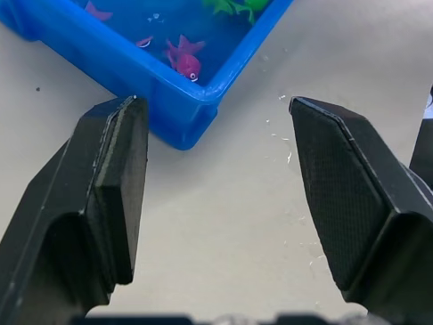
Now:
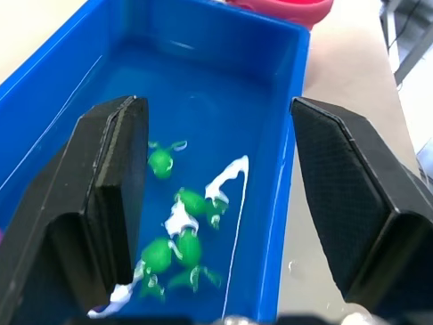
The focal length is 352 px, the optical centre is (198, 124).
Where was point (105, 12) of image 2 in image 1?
out of view
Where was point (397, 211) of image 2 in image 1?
on the gripper
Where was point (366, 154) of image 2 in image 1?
on the gripper
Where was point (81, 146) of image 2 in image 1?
on the gripper
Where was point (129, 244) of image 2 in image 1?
on the gripper
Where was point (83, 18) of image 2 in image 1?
out of view
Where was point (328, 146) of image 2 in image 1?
on the gripper
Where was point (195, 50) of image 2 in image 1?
out of view
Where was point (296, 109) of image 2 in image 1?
on the gripper
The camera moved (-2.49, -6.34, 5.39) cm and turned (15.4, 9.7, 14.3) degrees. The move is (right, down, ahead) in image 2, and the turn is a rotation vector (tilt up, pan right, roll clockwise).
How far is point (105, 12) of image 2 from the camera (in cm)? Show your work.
In image 1: out of view, so can't triangulate
Depth ~ 30.4 cm
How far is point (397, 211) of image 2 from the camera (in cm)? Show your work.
In image 1: it moves with the camera, so can't triangulate
Depth ~ 5.5 cm
